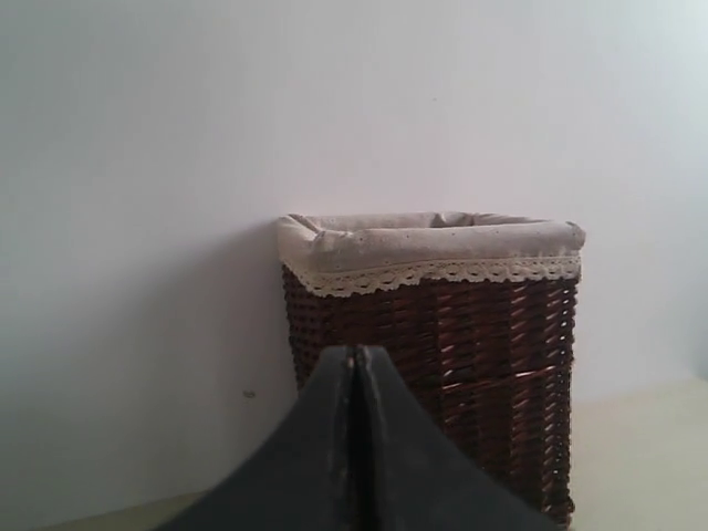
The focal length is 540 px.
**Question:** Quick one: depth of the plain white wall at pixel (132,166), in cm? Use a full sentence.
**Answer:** The estimated depth of the plain white wall at pixel (132,166) from the camera is 65 centimetres.

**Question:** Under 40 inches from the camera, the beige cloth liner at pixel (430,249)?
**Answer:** yes

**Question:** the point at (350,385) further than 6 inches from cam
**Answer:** no

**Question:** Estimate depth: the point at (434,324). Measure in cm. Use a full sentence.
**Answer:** From the viewpoint of this photo, the point at (434,324) is 55 centimetres away.

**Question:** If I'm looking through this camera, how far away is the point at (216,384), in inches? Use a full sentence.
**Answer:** Looking through the camera, the point at (216,384) is about 29 inches away.

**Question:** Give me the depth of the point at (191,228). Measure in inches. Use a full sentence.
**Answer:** The point at (191,228) appears at a camera distance of 27 inches.

